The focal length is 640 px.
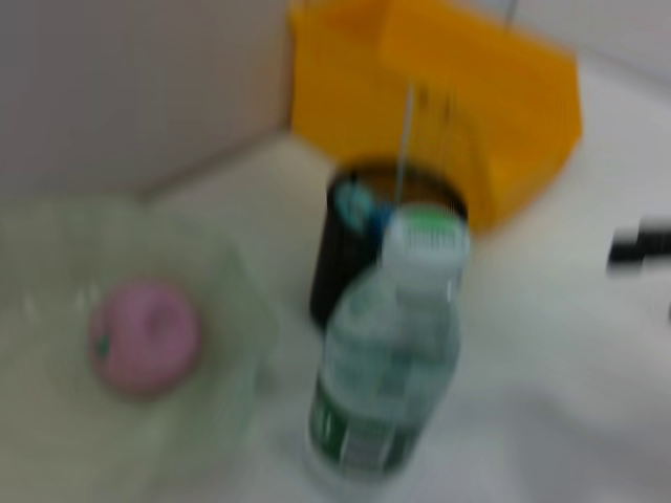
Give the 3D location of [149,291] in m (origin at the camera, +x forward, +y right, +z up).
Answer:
(0.374, -0.105, -0.022)

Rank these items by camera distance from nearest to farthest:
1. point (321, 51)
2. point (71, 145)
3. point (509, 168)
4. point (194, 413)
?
point (194, 413) < point (71, 145) < point (321, 51) < point (509, 168)

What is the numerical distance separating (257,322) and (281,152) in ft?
0.770

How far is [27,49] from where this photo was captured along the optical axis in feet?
1.146

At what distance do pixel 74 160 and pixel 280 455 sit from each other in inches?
9.03

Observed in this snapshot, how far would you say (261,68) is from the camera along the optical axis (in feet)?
1.663

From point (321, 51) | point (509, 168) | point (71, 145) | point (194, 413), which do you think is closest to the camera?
point (194, 413)

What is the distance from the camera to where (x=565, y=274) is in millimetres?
497

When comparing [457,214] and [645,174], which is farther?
[645,174]

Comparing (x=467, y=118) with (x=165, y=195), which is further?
(x=165, y=195)

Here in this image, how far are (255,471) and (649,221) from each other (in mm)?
413

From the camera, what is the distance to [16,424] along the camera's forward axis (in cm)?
34.6

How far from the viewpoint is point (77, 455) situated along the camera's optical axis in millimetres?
340

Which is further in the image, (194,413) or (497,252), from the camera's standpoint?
(497,252)

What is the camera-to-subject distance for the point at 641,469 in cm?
37.9

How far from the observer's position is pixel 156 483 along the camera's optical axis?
33.6 cm

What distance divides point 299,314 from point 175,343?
0.097 m

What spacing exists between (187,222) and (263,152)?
0.585 feet

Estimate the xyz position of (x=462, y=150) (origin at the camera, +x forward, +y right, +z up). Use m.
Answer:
(0.448, 0.094, 0.073)

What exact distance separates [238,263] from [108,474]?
134 mm

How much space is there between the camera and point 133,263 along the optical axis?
0.402 metres

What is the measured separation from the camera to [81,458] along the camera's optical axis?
13.33 inches

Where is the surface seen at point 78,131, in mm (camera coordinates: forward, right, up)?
(406, -158, 78)
